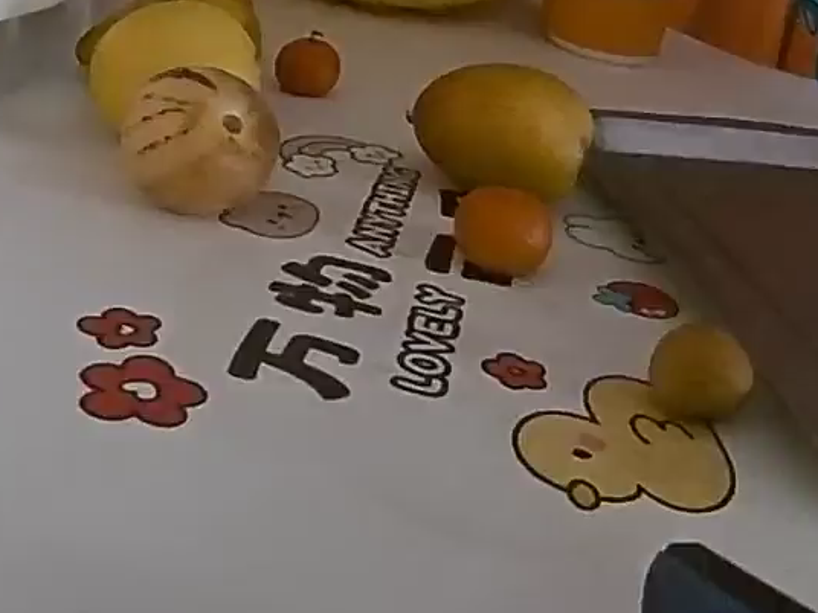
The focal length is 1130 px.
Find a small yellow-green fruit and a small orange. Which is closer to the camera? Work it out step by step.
Small yellow-green fruit: pixel (699, 371), depth: about 29.1 cm
Small orange: pixel (504, 229), depth: about 35.8 cm
Compare the depths: 29.1 < 35.8
Answer: small yellow-green fruit
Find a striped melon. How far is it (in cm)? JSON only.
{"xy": [199, 145], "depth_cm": 35.1}
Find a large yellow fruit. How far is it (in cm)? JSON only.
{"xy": [501, 130], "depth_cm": 39.4}
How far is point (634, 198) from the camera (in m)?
0.412
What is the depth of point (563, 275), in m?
0.374
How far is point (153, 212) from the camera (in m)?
0.369
